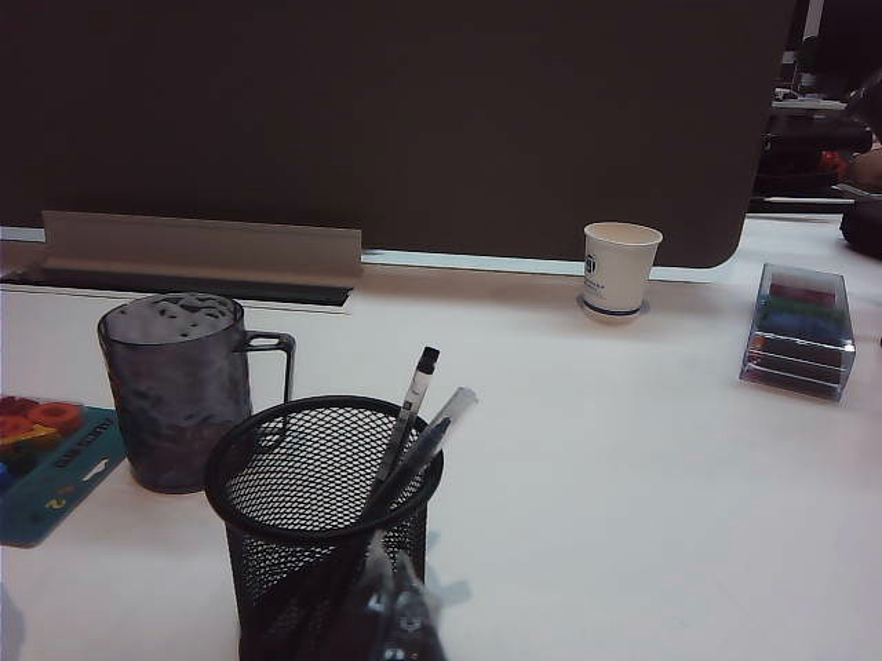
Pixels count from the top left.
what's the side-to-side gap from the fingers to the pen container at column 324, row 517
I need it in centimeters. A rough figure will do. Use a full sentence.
To line the gripper up with the pen container at column 324, row 517, it needs to move 5cm left.

